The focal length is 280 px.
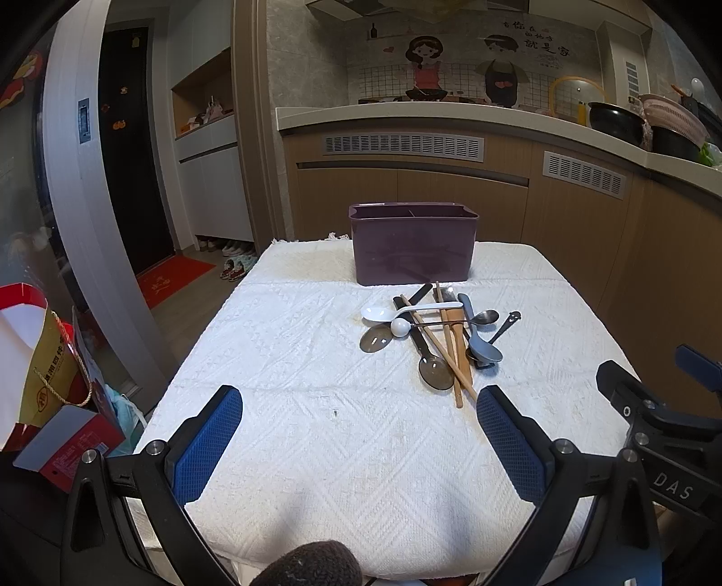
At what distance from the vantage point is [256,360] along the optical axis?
0.301m

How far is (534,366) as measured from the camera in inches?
10.51

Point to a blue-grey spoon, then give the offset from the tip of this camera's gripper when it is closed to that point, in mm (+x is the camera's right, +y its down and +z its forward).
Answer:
[483,346], offset (138, 10, 156)

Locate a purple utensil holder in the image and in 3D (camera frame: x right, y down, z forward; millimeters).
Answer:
(413, 243), at (76, -89, 381)

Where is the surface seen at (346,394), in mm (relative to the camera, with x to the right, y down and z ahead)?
(-12, 83, 255)

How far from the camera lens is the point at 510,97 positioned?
0.894 m

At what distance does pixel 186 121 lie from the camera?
1.504 metres

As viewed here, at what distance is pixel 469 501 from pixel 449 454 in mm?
47

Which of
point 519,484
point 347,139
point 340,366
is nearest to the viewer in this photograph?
point 519,484

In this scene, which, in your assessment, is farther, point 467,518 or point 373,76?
point 373,76

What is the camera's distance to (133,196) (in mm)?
1506

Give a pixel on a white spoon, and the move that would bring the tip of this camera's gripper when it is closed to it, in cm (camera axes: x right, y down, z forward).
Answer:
(384, 312), offset (3.2, -2.7, 22.6)

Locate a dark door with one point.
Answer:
[131,157]

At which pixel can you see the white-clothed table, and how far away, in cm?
(293, 342), 32.4 cm

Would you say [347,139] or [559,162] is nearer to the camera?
[559,162]

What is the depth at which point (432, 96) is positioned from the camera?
3.548 feet

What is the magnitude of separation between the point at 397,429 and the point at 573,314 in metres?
0.331

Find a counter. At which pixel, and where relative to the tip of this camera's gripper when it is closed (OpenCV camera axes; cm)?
(451, 112), offset (27.5, -61.3, 52.0)

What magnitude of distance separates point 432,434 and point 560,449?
0.173 meters

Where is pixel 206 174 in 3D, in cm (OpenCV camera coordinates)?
(-104.9, -90.7, 154.8)

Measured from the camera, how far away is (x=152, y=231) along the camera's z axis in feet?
5.761

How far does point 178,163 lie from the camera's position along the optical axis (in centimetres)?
162.9

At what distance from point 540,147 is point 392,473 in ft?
2.909
